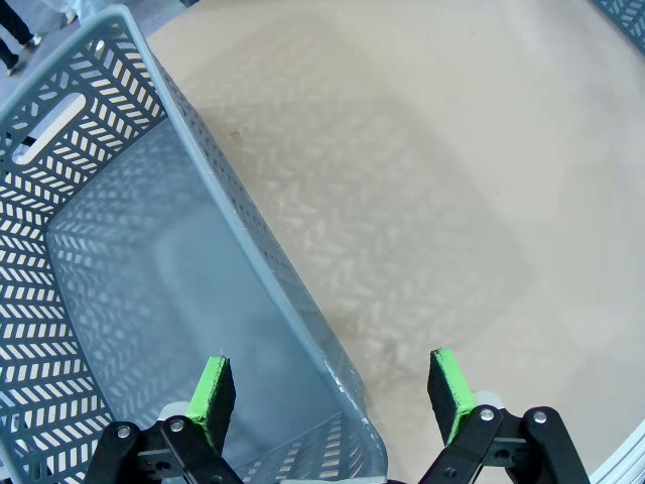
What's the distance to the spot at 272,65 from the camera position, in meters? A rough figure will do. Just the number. 0.29
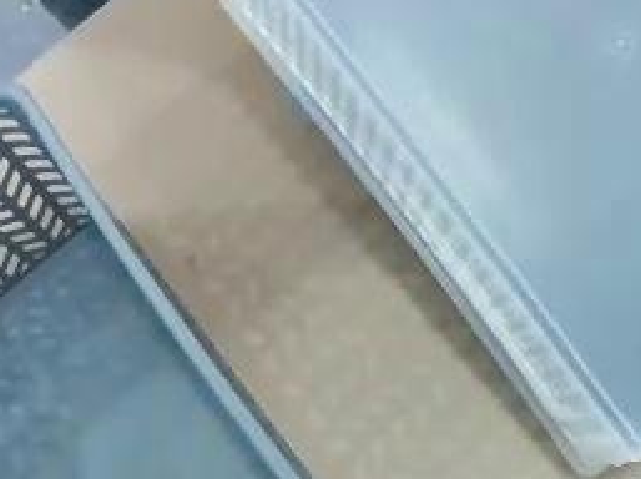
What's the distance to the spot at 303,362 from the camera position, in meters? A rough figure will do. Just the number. 0.44
